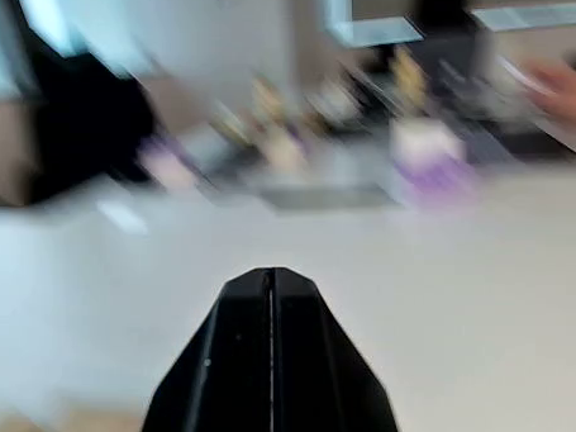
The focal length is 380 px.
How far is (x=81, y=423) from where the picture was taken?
28.5 cm

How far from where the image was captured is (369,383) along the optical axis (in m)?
0.062

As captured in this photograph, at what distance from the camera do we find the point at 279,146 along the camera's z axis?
1.013 meters

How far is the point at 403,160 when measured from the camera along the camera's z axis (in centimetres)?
70.6

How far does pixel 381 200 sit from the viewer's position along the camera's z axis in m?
0.710
